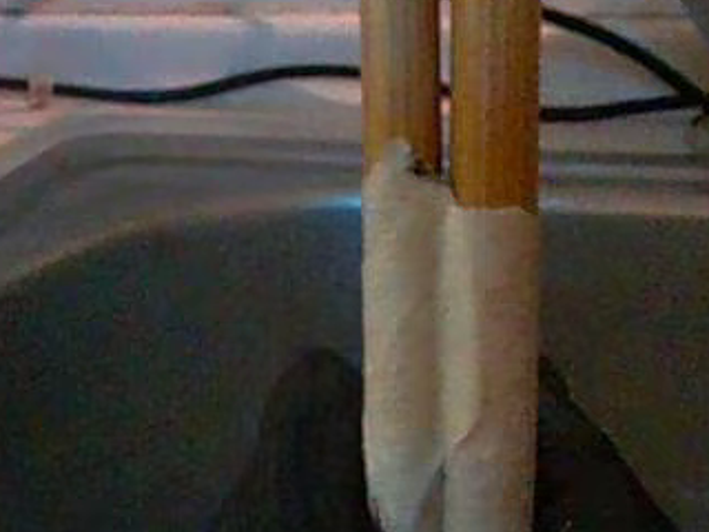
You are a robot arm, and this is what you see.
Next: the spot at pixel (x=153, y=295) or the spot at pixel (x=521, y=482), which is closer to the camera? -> the spot at pixel (x=521, y=482)
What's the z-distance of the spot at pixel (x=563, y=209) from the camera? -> around 283 mm
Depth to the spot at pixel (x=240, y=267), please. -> around 295 mm
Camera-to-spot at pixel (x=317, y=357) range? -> around 86 mm
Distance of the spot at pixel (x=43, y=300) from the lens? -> around 267 mm
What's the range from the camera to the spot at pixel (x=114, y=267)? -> around 281 mm
